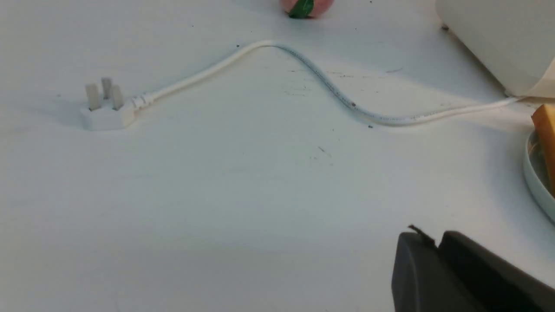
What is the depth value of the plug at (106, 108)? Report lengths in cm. The z-distance from the camera to the plug at (106, 108) is 29.5 cm.
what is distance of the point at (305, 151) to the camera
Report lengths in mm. The z-distance from the camera to the point at (305, 151) is 317 mm.
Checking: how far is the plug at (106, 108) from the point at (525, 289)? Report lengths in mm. Measured point to point, the plug at (106, 108) and the point at (525, 289) are 286 mm apart.
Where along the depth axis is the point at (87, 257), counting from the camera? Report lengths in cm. The point at (87, 257) sits 21.6 cm from the camera.
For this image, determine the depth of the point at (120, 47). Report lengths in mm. The point at (120, 47) sits 377 mm from the camera.
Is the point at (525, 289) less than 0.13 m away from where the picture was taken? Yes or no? Yes.
